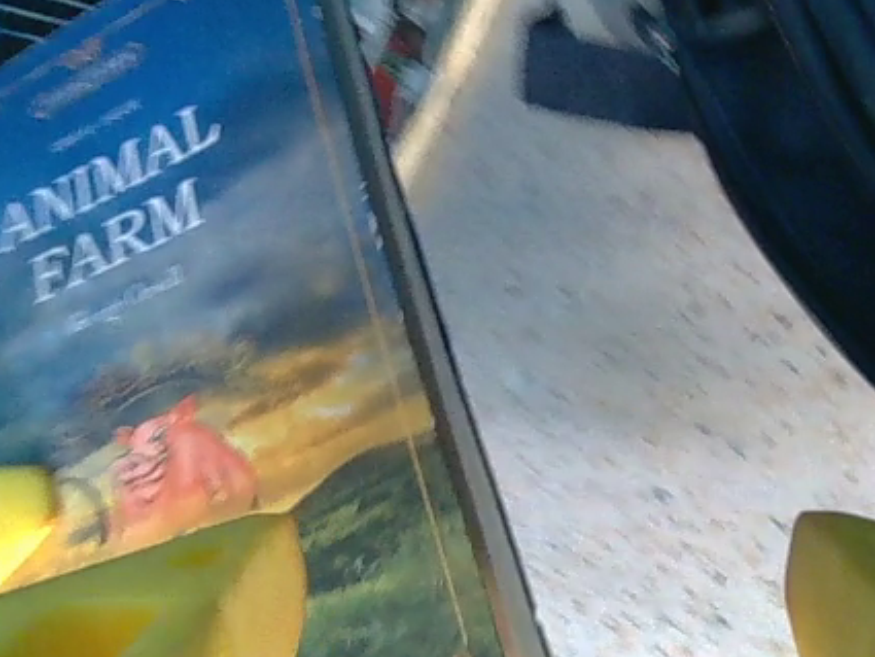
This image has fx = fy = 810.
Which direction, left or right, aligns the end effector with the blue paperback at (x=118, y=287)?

left

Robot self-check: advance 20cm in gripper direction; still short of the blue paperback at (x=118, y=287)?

nope

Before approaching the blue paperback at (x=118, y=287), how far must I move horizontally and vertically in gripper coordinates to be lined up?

10.5cm left, 2.3cm down

